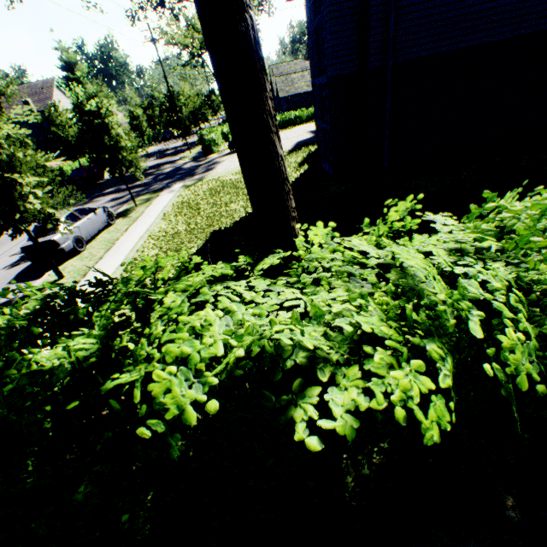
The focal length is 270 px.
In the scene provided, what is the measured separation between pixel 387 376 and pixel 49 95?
6486 centimetres

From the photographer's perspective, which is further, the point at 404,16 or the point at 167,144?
the point at 167,144

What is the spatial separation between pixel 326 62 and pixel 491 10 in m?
5.07

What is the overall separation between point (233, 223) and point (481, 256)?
983cm

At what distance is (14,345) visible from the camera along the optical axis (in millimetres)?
2217

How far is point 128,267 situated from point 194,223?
3.85 meters

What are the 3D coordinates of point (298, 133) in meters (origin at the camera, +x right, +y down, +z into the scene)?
(2.23, -12.33, 24.14)

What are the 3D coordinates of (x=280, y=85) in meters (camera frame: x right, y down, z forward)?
(0.98, -25.32, 36.75)

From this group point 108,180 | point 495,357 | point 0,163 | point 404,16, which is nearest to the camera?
point 495,357

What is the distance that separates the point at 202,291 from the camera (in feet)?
7.12

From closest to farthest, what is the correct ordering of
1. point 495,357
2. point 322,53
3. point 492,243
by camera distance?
point 495,357 → point 492,243 → point 322,53

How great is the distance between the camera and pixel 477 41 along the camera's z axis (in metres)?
8.82

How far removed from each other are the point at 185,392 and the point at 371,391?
51.7 inches

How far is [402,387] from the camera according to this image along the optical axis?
1560 millimetres

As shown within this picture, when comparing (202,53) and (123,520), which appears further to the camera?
(202,53)

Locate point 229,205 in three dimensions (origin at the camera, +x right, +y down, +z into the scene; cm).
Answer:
(-218, -336, 1354)

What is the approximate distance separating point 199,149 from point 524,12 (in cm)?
3161

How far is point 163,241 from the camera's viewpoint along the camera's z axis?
1182cm

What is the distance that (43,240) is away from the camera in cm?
1115

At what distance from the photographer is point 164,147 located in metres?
44.4

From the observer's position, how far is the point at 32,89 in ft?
151

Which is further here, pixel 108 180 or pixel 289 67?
pixel 289 67

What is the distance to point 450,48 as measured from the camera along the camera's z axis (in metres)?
8.88
